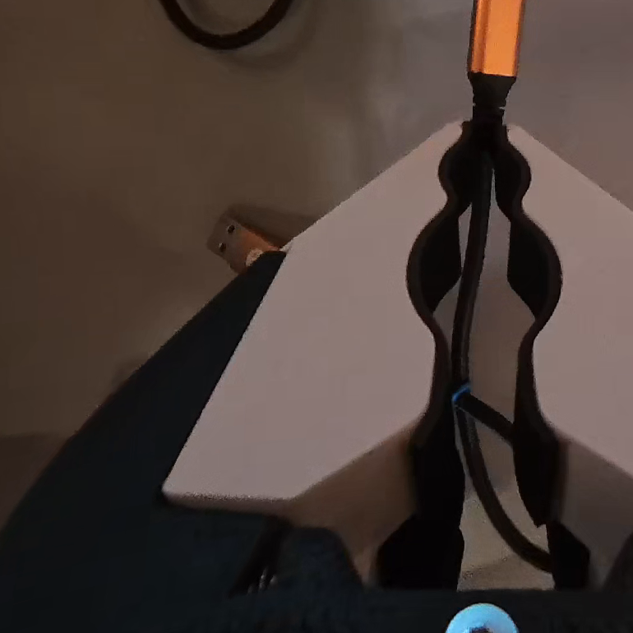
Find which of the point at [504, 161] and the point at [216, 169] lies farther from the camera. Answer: the point at [216, 169]
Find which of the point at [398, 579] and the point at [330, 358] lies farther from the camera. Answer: the point at [398, 579]
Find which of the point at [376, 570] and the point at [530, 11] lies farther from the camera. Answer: the point at [376, 570]
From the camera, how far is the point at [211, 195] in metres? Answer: about 0.219 m
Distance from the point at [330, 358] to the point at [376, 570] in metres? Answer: about 0.150 m
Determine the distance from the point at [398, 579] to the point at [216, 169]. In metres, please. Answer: about 0.136 m
